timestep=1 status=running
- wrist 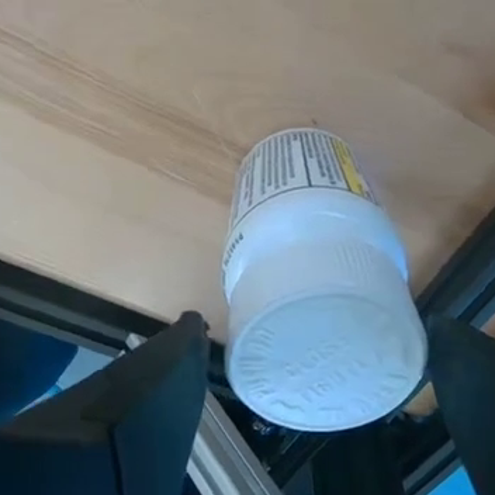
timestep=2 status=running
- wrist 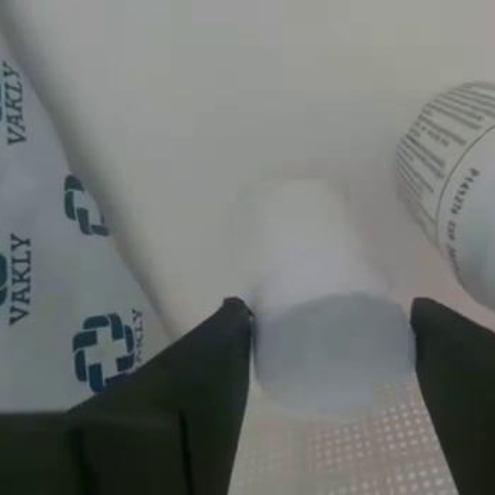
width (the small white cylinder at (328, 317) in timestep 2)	3cm
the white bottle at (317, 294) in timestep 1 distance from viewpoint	8cm
